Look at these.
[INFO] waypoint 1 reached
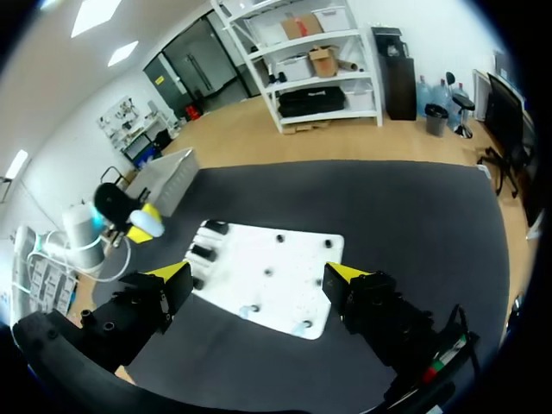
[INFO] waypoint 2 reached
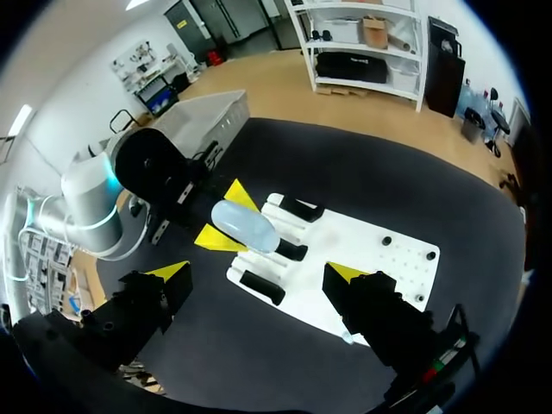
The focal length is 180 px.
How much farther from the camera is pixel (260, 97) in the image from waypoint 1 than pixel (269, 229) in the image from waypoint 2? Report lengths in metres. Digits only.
3.19
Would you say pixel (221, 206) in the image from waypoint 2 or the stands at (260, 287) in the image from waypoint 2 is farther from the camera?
stands at (260, 287) in the image from waypoint 2
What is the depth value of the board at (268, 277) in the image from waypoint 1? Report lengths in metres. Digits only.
0.27
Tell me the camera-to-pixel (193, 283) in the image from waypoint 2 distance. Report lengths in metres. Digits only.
0.28
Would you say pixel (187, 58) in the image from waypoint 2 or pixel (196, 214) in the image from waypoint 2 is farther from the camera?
pixel (187, 58) in the image from waypoint 2
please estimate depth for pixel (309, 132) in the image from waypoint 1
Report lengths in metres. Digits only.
1.84
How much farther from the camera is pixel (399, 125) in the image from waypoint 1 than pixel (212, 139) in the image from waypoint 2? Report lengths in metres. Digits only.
1.00
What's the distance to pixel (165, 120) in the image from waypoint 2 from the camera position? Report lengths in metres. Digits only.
0.52
